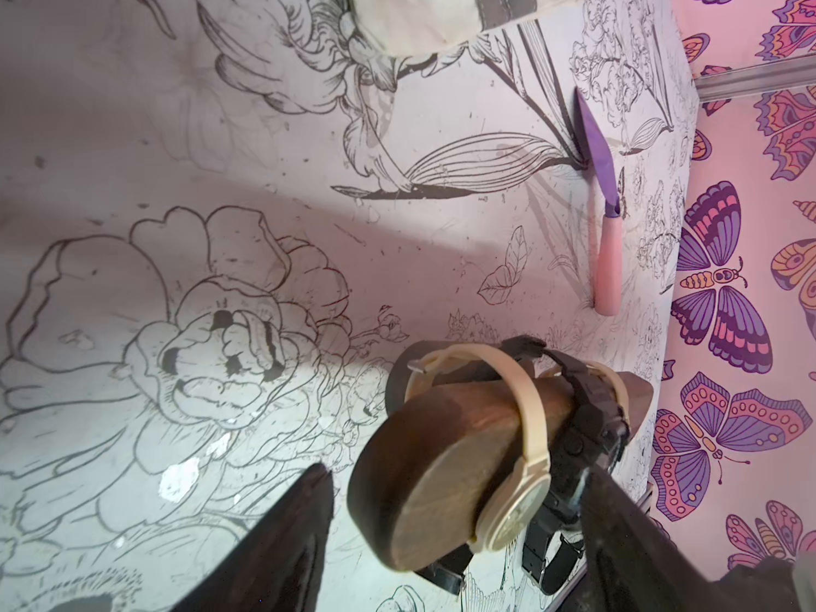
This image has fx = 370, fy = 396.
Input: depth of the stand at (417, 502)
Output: 9.3 cm.
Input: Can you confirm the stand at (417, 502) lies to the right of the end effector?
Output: No.
